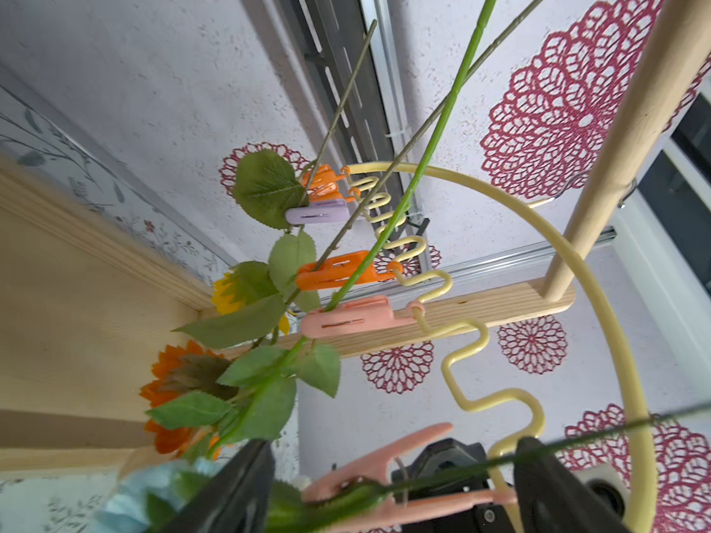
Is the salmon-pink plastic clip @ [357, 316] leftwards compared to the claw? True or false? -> True
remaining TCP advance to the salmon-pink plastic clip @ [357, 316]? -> Around 115 millimeters
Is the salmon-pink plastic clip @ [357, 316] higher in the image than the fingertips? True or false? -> True
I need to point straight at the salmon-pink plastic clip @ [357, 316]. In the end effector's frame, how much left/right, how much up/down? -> 28 millimeters to the left, then 31 millimeters down
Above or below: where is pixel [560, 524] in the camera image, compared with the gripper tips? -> Below
